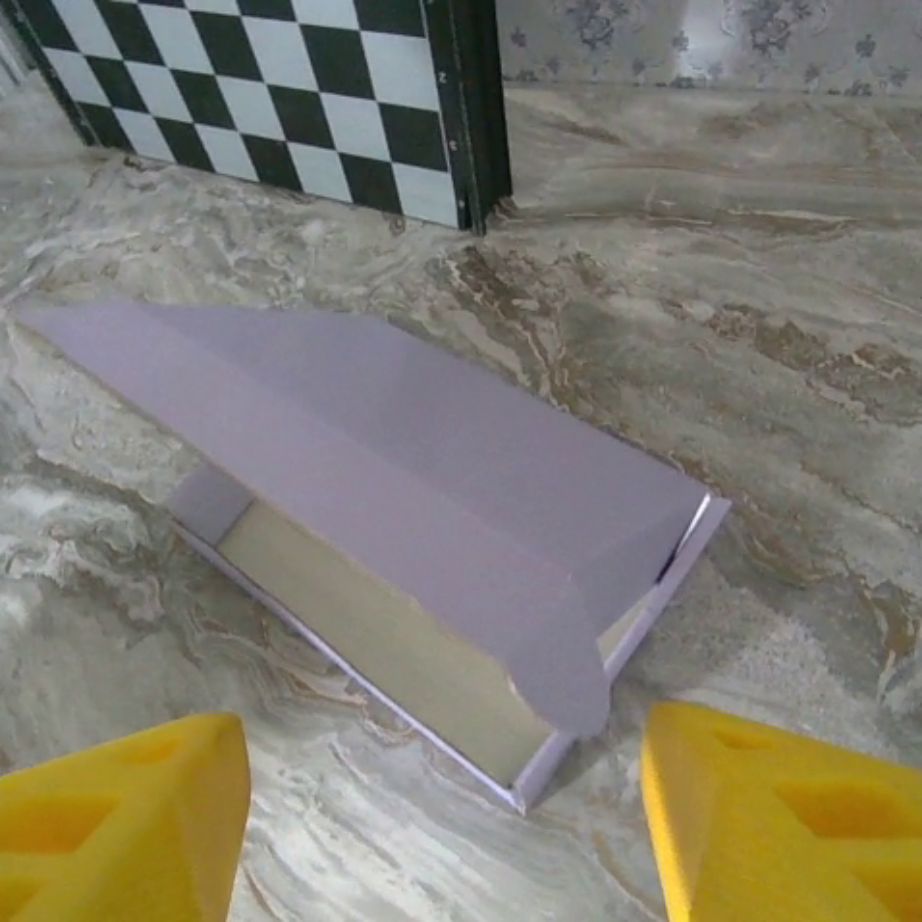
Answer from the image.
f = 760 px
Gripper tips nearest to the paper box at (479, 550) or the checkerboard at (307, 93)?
the paper box
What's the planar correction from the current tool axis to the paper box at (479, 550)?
1.0 cm to the right, 2.7 cm down
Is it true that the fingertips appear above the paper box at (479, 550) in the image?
no
